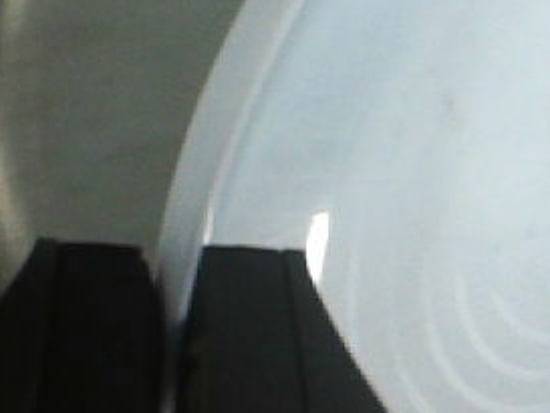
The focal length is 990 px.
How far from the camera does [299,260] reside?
4.25 inches

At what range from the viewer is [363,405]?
8.7 cm

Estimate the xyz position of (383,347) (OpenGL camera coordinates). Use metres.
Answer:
(0.016, -0.020, -0.153)

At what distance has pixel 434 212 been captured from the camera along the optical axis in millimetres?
153

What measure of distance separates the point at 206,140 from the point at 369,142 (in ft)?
0.118

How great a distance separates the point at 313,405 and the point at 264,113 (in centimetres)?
4.2

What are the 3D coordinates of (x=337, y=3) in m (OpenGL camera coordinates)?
(0.008, 0.025, -0.124)

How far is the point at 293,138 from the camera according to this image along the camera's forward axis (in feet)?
0.427

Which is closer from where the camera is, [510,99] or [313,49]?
[313,49]

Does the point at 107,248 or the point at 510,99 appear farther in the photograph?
the point at 510,99

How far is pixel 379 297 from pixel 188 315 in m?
0.058

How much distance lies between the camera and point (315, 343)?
94 millimetres

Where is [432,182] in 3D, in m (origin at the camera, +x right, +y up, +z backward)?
(0.023, 0.004, -0.151)

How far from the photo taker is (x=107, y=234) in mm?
183

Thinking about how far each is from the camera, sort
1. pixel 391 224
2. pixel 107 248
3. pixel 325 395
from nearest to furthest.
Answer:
pixel 325 395 → pixel 107 248 → pixel 391 224

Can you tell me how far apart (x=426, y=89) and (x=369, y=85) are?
0.039ft

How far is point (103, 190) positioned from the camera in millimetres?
179

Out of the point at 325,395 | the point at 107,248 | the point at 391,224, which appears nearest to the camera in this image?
the point at 325,395

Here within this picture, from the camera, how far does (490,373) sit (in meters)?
0.167

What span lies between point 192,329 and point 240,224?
0.030 m

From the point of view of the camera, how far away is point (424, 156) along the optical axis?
0.487ft

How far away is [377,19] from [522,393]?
7.2 centimetres

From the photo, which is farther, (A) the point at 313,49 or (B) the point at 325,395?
(A) the point at 313,49
